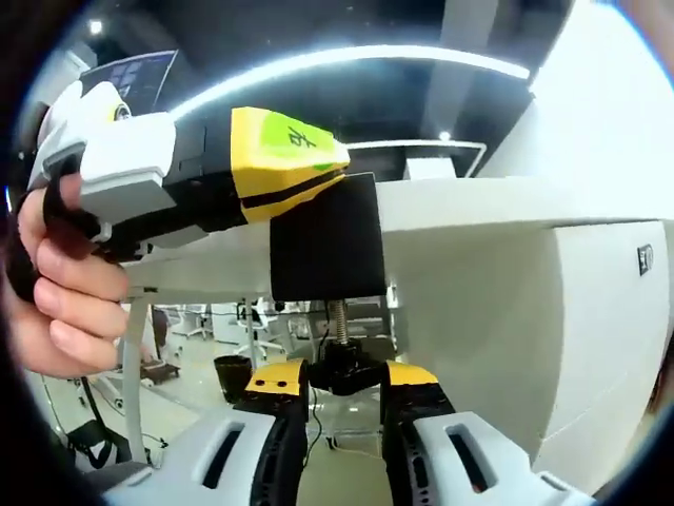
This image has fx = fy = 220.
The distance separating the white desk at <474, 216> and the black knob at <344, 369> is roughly 9.5 cm.
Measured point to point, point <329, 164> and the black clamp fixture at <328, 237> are 3.0 cm apart.
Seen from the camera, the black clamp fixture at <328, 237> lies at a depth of 9.3 cm.
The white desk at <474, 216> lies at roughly 9.1 cm from the camera.
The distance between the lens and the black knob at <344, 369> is 9.8 cm.
